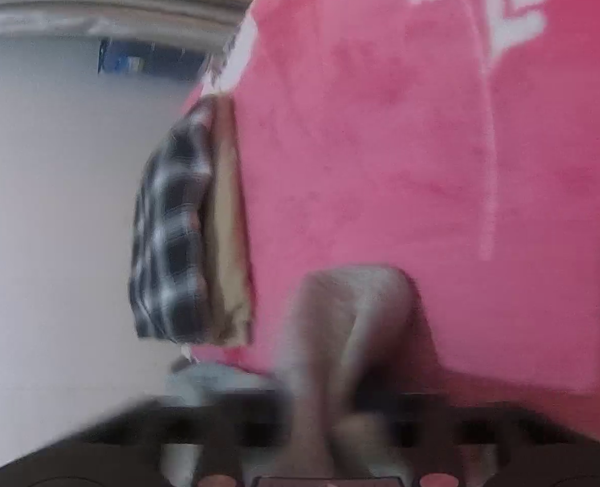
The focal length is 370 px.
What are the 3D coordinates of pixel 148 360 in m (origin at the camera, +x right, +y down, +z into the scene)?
(-0.507, 0.372, 1.139)

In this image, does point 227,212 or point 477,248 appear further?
point 227,212

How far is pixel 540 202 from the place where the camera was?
0.101 m

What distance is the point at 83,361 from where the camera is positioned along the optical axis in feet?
3.381

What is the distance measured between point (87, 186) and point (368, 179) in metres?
1.232

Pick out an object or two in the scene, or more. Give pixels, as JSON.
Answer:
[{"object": "grey garment", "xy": [351, 322]}]

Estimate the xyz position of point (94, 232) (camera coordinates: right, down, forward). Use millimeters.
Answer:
(-682, -52, 1130)

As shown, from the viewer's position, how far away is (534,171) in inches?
4.05

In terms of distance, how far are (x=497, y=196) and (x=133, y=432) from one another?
0.416 ft

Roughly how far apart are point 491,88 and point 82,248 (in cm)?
125.9

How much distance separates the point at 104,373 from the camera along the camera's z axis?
3.466ft

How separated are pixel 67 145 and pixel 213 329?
3.826 feet

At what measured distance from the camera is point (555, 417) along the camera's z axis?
0.087m

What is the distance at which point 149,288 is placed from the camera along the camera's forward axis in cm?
35.9

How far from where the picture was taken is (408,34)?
0.154 m

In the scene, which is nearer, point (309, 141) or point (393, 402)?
point (393, 402)

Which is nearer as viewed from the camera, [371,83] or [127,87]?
[371,83]

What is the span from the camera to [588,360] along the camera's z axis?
0.082m
